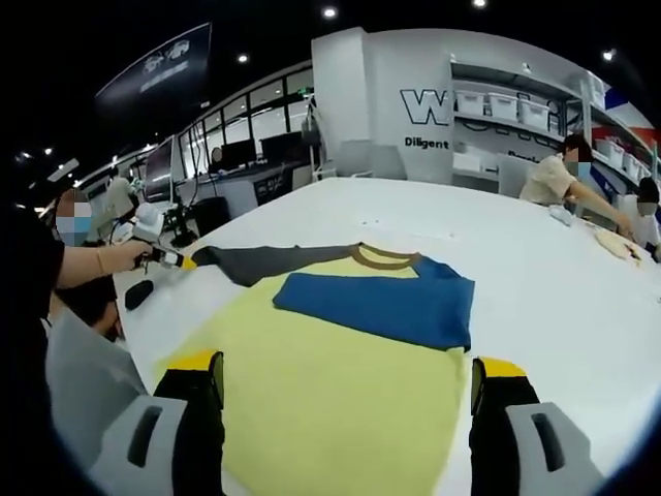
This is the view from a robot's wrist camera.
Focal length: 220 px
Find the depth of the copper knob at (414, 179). I don't see any copper knob in this image.
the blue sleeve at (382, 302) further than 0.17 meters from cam Yes
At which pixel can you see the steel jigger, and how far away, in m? There isn't a steel jigger in this view.
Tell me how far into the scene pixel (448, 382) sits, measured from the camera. 0.19 meters
